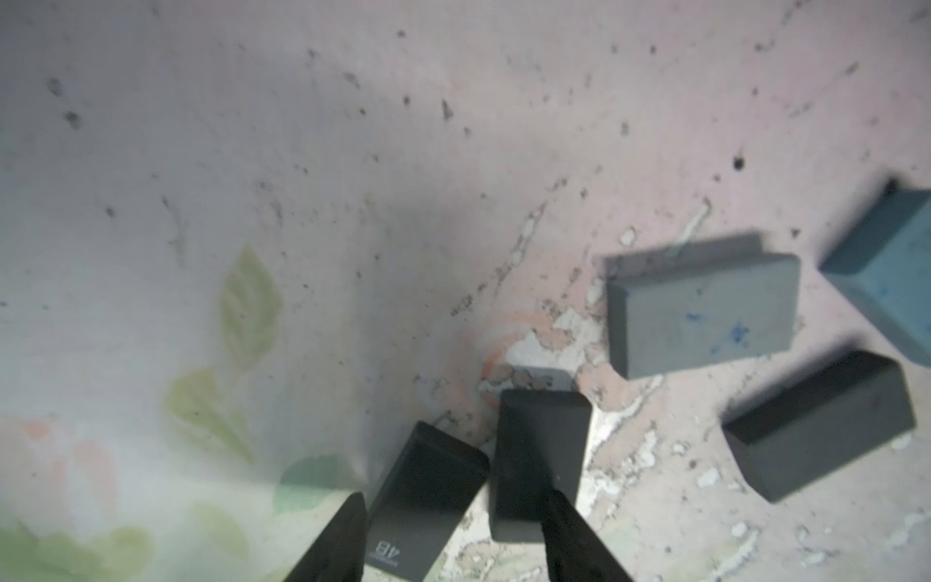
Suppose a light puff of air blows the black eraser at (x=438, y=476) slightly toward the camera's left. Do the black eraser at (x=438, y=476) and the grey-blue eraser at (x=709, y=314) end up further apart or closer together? further apart
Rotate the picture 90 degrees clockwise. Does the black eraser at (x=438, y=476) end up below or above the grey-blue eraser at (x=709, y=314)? above
